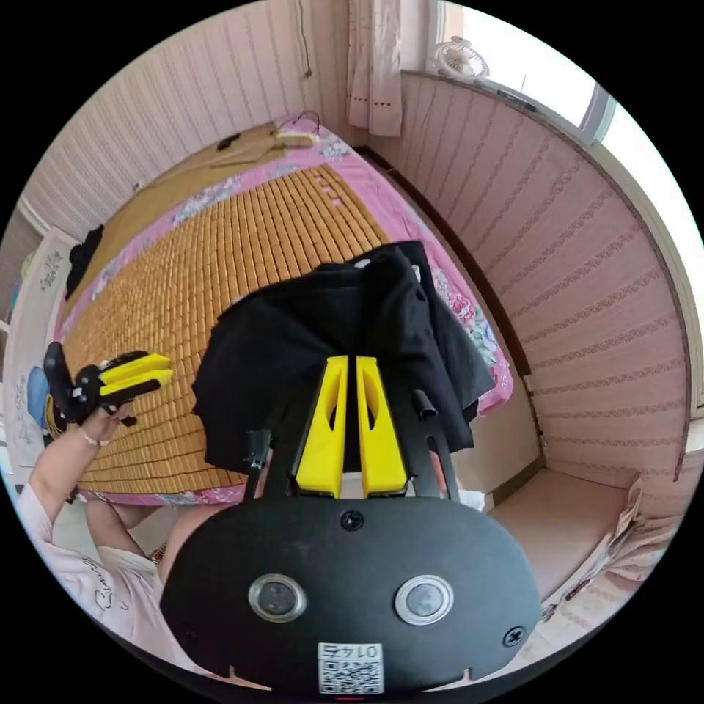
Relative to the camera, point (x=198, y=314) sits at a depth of 14.4 inches.
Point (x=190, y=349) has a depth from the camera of 13.6 inches.
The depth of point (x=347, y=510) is 1.8 inches.
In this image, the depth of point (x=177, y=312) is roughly 14.6 inches.
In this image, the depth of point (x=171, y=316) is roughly 14.5 inches.
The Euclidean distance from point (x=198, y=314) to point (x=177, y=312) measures 3.0 inches.
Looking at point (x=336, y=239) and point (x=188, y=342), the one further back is point (x=336, y=239).
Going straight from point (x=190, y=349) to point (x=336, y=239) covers 15.5 inches.
